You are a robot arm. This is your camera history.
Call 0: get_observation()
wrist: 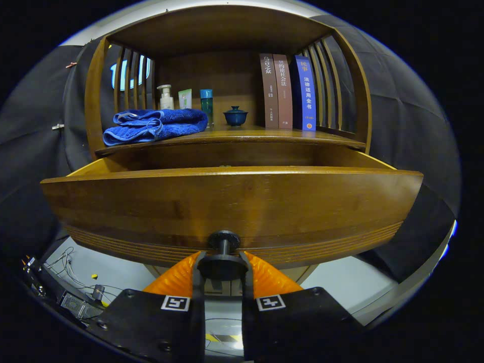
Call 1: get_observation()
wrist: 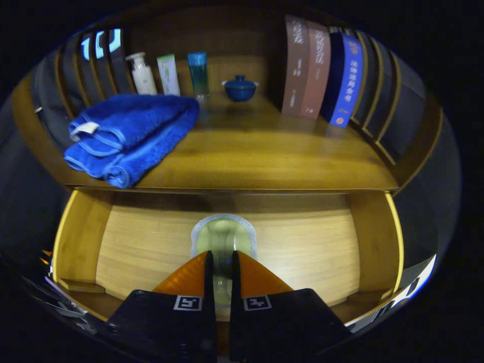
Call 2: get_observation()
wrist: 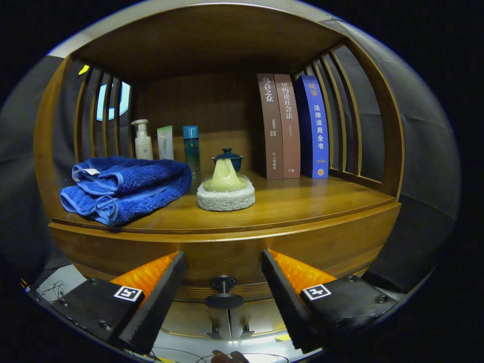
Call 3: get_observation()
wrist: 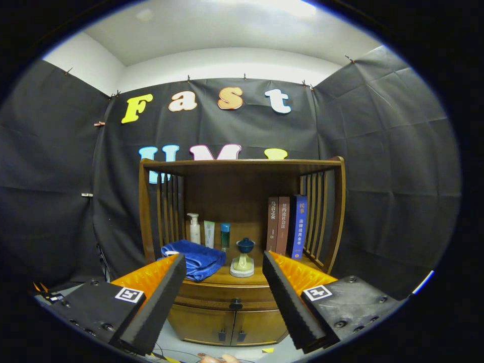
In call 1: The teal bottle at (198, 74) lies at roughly 266 millimetres from the camera.
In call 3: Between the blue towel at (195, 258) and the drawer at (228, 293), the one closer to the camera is the drawer.
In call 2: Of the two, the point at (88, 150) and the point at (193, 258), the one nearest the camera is the point at (193, 258).
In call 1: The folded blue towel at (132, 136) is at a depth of 144 millimetres.
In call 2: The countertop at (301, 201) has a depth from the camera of 201 millimetres.
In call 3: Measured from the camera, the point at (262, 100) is 1152 millimetres away.
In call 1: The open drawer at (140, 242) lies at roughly 219 millimetres from the camera.
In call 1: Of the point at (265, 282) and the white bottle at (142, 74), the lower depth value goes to the point at (265, 282).
